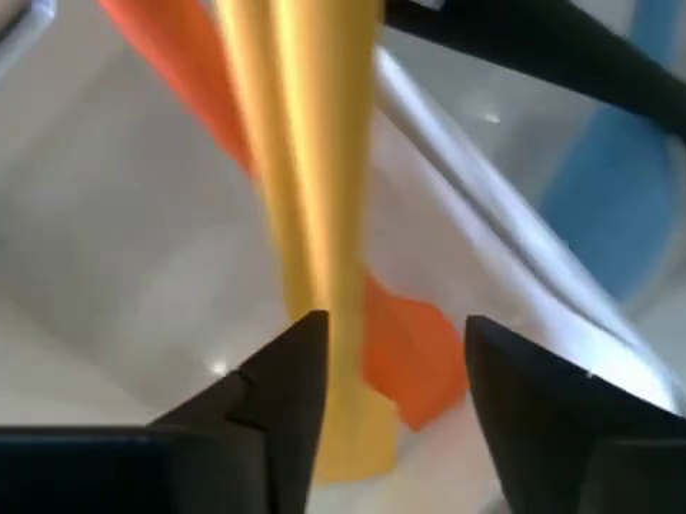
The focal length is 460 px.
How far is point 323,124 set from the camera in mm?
95

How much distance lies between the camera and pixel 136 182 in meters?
0.163

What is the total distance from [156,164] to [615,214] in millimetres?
179

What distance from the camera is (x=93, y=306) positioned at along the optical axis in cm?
16.8

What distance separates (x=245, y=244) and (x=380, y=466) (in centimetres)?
10.8

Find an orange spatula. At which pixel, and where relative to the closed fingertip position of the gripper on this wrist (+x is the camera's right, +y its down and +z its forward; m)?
[403,350], offset (0.010, 0.015, 0.064)

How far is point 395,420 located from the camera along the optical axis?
0.183 m

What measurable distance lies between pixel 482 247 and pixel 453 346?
0.040 metres

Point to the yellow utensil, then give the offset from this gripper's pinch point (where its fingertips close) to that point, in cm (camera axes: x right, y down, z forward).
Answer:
[309,214], offset (-2.1, -3.0, 0.4)

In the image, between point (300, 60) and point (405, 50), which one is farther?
point (405, 50)

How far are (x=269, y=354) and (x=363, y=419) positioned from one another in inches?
3.72

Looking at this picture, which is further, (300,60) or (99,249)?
(99,249)

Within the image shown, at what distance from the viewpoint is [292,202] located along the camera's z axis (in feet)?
0.375

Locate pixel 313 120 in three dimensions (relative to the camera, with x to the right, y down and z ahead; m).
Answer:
(-0.006, -0.028, 0.095)

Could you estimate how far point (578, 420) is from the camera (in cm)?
6.0

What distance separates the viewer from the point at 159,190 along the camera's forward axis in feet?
0.541

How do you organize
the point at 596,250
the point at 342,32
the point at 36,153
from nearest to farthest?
the point at 342,32 → the point at 36,153 → the point at 596,250

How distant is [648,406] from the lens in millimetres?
63

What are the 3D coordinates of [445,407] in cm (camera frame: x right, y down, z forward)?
(4.2, 6.3, 19.0)
